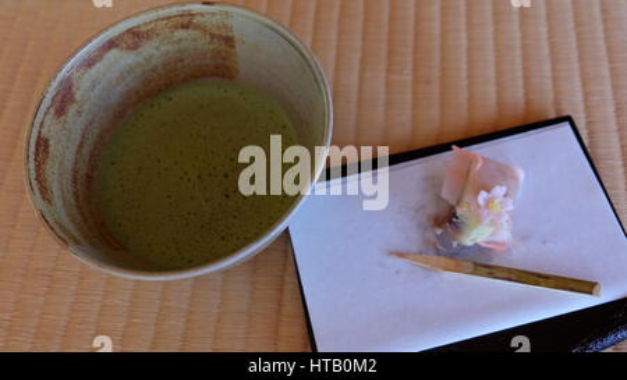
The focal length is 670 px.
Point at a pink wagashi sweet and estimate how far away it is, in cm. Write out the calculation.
Location: (480, 199)
Opposite edges: (474, 153), (486, 247)
Apparent size = √((486 - 474)² + (247 - 153)²) = 95 px
Actual size ≈ 4.0 cm
Distance from the camera = focal length × actual size / apparent size = 670 × 4.0 / 95 = 28.2 cm
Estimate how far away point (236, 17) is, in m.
0.271
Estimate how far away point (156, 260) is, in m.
0.277
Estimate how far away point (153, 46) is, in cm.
28.4
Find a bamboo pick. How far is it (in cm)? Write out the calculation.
Location: (505, 274)
Opposite edges: (393, 255), (599, 288)
Apparent size = √((599 - 393)² + (288 - 255)²) = 209 px
Actual size ≈ 8.8 cm
Distance from the camera = focal length × actual size / apparent size = 670 × 8.8 / 209 = 28.2 cm
